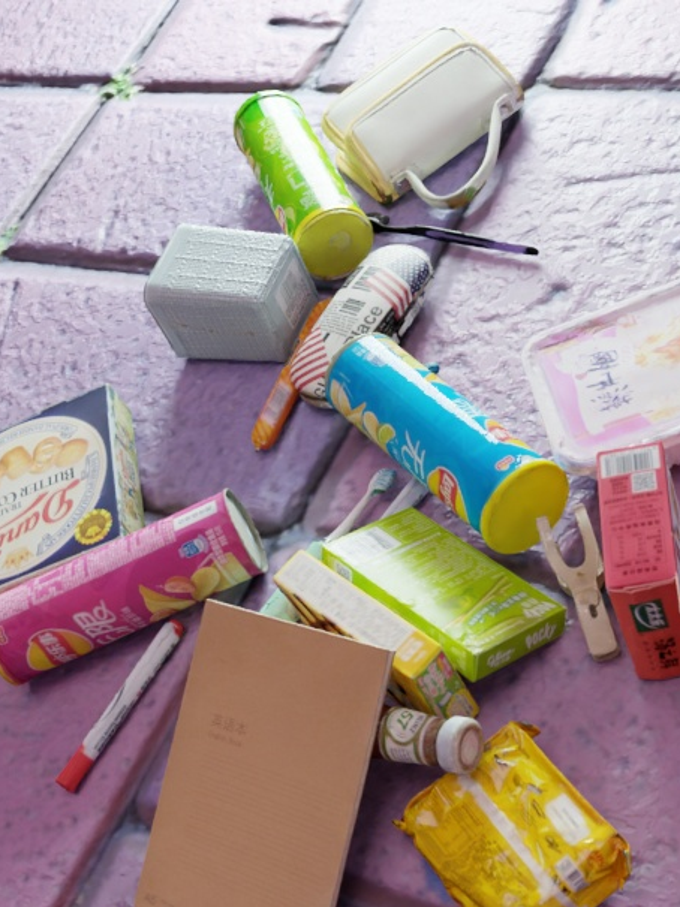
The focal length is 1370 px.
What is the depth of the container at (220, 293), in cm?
116.2
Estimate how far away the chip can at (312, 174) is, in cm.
123.4
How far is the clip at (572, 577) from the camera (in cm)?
91.8
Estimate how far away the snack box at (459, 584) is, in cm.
93.0
